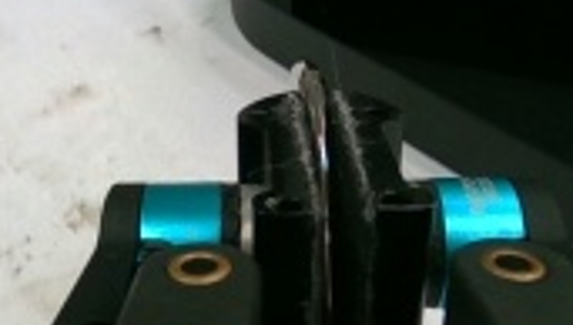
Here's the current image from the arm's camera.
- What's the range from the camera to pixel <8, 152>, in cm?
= 28.7
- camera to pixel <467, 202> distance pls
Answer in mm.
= 92
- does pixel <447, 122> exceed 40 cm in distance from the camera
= no
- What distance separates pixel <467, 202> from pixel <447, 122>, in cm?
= 15.7
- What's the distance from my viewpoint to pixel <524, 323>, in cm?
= 6.7
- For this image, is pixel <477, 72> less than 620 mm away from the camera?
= yes
